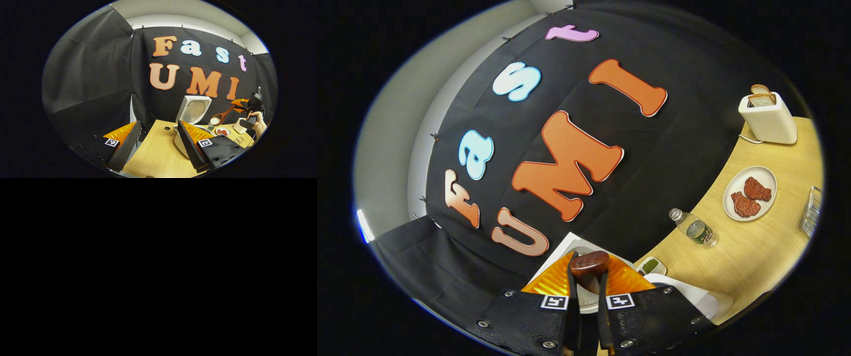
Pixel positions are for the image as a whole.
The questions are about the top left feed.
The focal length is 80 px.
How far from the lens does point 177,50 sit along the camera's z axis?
2.494ft

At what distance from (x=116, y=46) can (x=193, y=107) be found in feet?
2.939

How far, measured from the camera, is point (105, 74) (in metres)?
0.516

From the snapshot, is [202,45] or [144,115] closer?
[202,45]

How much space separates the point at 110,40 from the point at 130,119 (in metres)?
1.106

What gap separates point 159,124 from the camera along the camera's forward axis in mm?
774

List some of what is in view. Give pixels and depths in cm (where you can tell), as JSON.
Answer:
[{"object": "wooden spoon", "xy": [221, 116], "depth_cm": 30.0}, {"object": "white toaster", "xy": [239, 125]}, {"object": "clear rack", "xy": [238, 140]}, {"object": "bottle", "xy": [210, 126], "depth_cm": 52.5}, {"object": "white rice cooker", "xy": [179, 145], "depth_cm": 37.0}, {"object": "wooden table", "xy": [158, 153]}]

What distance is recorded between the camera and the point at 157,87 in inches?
35.28

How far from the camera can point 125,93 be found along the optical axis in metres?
0.818

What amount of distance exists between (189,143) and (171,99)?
0.806 m

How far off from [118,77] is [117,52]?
0.288 meters

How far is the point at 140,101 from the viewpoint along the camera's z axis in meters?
1.011

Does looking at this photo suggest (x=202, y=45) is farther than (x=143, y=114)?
No

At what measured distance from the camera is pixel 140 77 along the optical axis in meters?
0.943

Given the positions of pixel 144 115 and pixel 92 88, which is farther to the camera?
pixel 144 115

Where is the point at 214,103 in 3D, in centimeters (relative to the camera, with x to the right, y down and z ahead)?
(64.5, 17.5, 72.6)

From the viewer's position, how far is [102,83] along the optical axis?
48.6 centimetres

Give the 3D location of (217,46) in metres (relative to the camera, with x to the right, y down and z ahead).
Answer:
(0.722, -0.609, 0.624)
